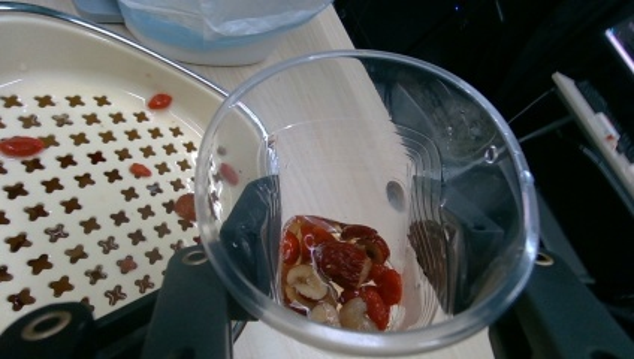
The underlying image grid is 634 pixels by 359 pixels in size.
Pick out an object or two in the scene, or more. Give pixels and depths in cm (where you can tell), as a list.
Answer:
- strainer (82, 202): 13.8 cm
- clear plastic cup (447, 135)

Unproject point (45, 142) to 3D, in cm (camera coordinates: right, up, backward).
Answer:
(-11.7, 1.6, -13.9)

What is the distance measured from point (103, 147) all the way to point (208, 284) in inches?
4.92

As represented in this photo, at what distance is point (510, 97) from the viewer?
1517mm

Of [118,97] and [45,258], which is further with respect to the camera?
[118,97]

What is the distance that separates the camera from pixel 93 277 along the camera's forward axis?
12.9 cm

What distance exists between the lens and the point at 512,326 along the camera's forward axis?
62mm

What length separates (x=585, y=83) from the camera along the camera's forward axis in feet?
4.19

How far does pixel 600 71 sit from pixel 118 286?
5.559ft

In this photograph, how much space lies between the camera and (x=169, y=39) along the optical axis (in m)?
0.29

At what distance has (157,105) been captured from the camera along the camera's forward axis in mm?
174

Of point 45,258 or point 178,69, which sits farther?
point 178,69

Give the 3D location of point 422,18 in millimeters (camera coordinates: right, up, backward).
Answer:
(523, 792, -1595)

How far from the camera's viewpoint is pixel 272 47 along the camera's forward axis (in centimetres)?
38.2

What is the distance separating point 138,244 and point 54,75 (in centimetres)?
8.8

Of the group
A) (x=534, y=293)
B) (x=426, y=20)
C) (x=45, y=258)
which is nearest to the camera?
(x=534, y=293)

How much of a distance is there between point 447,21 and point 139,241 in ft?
5.70

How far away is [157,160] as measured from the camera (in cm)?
16.5
